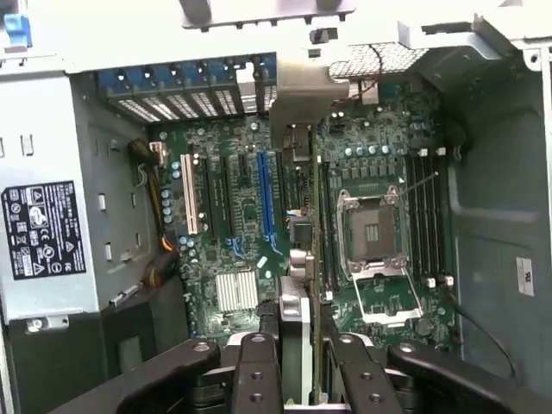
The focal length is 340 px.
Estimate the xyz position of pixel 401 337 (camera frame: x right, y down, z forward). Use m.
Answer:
(0.146, 0.146, 0.391)

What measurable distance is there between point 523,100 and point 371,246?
195 millimetres

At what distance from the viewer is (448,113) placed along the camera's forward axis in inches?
14.53

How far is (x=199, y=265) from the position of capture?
0.381 m

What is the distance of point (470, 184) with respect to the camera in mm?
346

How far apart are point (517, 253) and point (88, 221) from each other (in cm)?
34.2

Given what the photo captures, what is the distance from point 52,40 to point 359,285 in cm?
35.3

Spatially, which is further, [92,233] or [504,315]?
[504,315]

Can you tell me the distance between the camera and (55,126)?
0.227m

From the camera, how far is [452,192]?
381 mm

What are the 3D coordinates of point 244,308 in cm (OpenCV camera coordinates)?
(-3.4, 10.8, 37.8)

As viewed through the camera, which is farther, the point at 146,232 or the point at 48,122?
the point at 146,232

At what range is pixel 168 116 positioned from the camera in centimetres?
34.6

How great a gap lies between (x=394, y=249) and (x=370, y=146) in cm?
12.0

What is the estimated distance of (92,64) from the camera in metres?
0.223

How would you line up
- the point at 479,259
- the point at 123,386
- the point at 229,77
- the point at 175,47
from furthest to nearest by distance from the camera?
1. the point at 479,259
2. the point at 229,77
3. the point at 175,47
4. the point at 123,386

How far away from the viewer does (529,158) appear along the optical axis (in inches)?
10.02
